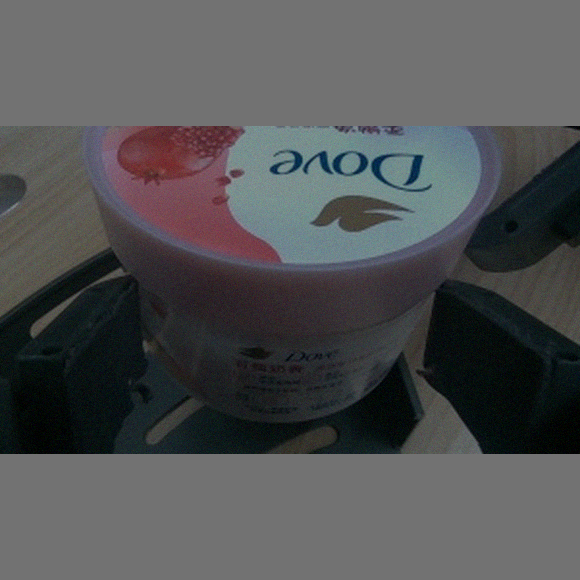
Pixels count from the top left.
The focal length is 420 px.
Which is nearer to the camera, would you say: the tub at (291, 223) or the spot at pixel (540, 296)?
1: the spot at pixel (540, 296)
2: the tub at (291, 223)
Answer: 2
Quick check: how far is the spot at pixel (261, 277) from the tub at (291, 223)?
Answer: 12 mm
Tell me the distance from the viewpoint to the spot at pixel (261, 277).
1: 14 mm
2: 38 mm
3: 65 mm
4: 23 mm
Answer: 3
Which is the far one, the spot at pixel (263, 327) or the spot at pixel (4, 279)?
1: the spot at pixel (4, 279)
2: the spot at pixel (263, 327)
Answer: 1
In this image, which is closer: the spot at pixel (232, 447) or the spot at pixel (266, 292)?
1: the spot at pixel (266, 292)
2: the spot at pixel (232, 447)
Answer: 1
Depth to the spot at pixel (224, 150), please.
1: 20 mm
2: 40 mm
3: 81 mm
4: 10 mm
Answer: 3
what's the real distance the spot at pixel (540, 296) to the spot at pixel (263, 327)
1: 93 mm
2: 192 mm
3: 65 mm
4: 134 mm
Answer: 2
